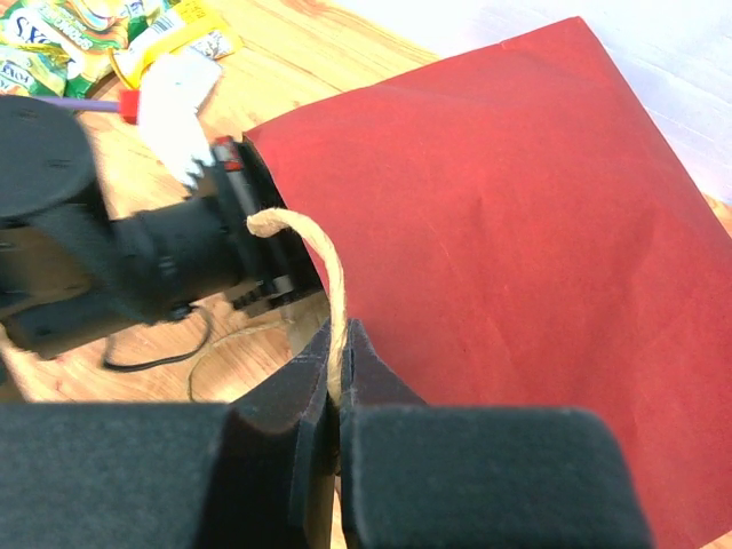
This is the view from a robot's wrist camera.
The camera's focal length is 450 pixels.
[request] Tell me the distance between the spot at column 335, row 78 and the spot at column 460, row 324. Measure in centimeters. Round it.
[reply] 33
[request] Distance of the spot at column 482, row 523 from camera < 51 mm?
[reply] yes
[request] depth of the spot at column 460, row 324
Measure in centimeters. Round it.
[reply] 21
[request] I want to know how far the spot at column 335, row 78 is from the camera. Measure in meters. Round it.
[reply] 0.44
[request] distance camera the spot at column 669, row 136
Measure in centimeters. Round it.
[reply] 39
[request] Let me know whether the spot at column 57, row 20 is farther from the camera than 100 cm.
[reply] no
